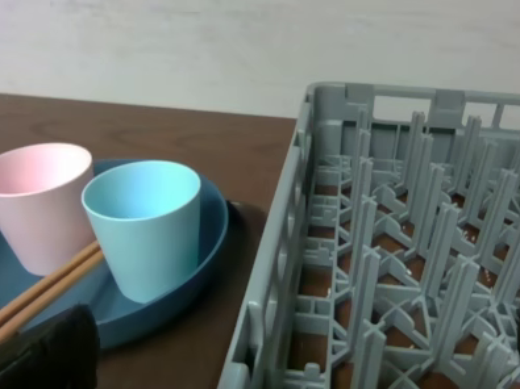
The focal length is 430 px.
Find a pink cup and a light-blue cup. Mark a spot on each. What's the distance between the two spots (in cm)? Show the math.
Pink cup: at (44, 233), depth ≈ 29.6 cm
Light-blue cup: at (140, 199), depth ≈ 31.4 cm
Gap in the image plane ≈ 6.5 cm
Depth gap = 31.4 - 29.6 = 1.8 cm
Straight-line distance = √(gap in the image plane² + depth gap²) = √(6.5² + 1.8²) = 6.7 cm
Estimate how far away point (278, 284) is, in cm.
23.1
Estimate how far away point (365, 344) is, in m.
0.196
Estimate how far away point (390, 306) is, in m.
0.293
